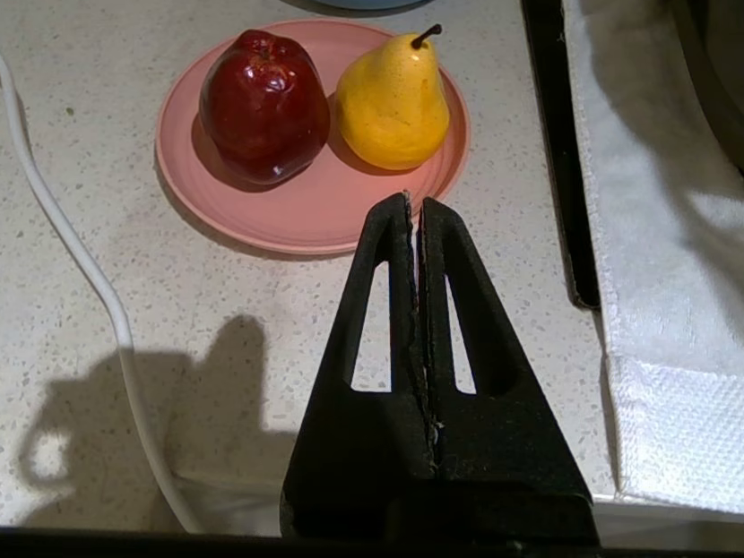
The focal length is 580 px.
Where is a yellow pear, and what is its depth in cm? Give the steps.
Position in the image: (390, 89)
Opposite edges: (386, 42), (398, 169)
Span in pixels = sqrt((398 - 386)^2 + (169 - 42)^2) = 128 px
Physical span: about 7.2 cm
Distance = focal length * physical span / span in pixels = 580 * 7.2 / 128 = 32.6 cm
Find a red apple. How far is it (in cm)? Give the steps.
Position in the image: (263, 107)
Opposite edges: (229, 47), (302, 169)
Span in pixels = sqrt((302 - 229)^2 + (169 - 47)^2) = 142 px
Physical span: about 7.4 cm
Distance = focal length * physical span / span in pixels = 580 * 7.4 / 142 = 30.2 cm
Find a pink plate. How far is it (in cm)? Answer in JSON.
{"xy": [298, 216], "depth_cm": 33.3}
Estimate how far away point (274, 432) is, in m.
0.273
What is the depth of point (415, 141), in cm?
33.0
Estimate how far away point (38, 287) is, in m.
0.310
